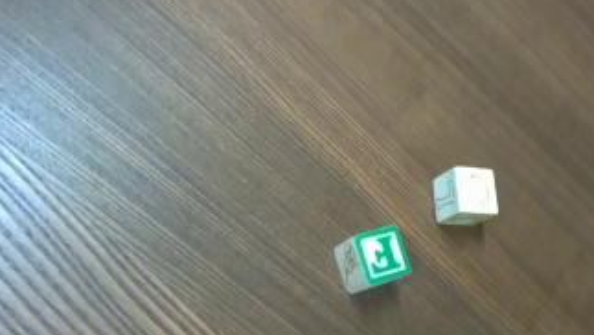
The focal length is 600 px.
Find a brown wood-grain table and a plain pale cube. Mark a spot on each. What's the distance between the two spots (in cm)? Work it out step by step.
Brown wood-grain table: at (72, 124), depth ≈ 30.9 cm
Plain pale cube: at (466, 194), depth ≈ 37.2 cm
Offset across the image ≈ 21.5 cm
Depth offset = 37.2 − 30.9 = 6.3 cm
Total distance = √(offset across the image² + depth offset²) = √(21.5² + 6.3²) = 22.4 cm
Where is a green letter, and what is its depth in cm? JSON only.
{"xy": [379, 260], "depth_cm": 33.5}
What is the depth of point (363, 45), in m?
0.400
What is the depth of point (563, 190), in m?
0.448
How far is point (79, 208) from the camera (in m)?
0.301
